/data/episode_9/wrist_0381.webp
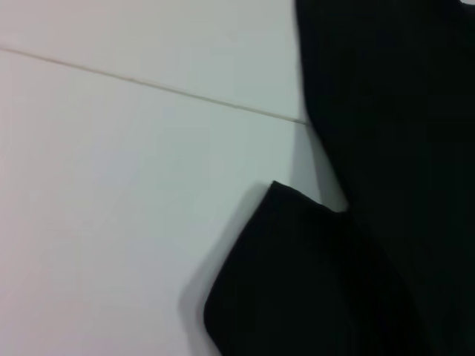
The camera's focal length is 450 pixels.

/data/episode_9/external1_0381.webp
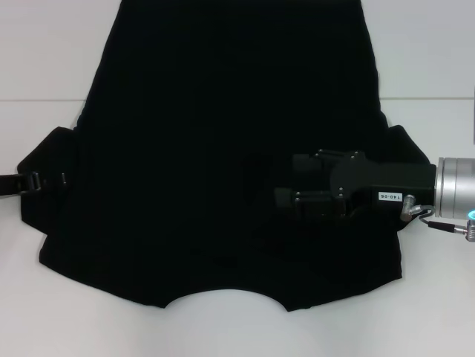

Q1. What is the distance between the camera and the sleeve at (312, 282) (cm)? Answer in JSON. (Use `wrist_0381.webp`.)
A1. {"value_cm": 24.3}

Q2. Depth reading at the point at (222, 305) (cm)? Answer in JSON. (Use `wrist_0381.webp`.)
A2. {"value_cm": 21.9}

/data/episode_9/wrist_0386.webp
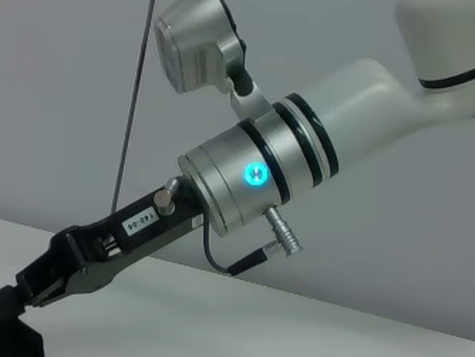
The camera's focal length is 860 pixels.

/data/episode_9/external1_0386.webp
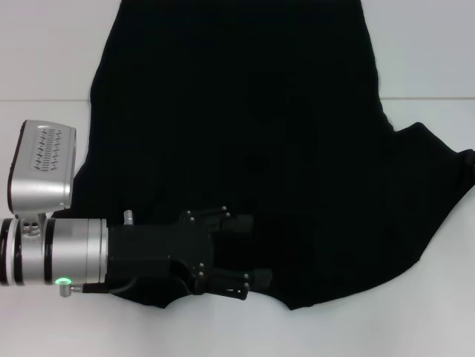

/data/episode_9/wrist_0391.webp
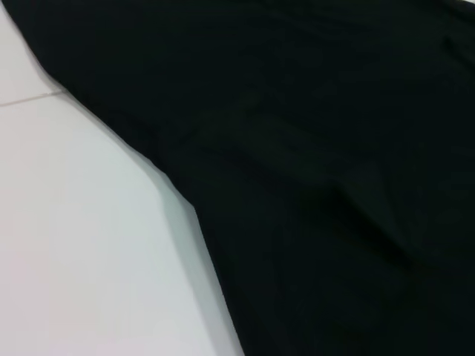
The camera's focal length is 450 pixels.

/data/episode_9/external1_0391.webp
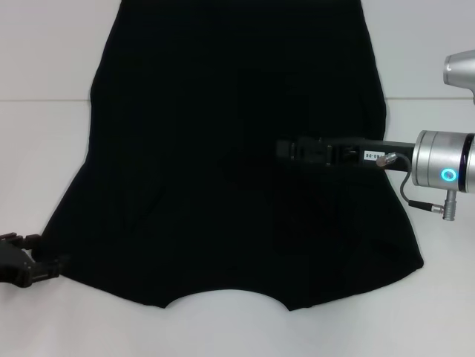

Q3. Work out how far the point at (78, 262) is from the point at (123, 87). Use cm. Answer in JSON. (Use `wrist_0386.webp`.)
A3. {"value_cm": 32.9}

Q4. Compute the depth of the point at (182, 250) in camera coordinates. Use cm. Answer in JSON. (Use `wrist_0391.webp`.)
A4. {"value_cm": 25.0}

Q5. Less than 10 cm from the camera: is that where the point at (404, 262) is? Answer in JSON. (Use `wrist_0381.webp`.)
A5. {"value": false}

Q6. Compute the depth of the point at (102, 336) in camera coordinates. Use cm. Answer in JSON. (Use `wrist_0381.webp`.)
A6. {"value_cm": 19.4}

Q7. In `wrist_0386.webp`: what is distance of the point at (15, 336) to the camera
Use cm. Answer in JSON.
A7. {"value_cm": 52.4}

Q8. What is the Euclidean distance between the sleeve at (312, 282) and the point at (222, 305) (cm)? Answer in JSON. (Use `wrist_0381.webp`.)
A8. {"value_cm": 5.4}

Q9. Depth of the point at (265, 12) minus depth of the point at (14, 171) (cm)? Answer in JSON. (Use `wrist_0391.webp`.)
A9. {"value_cm": 22.6}

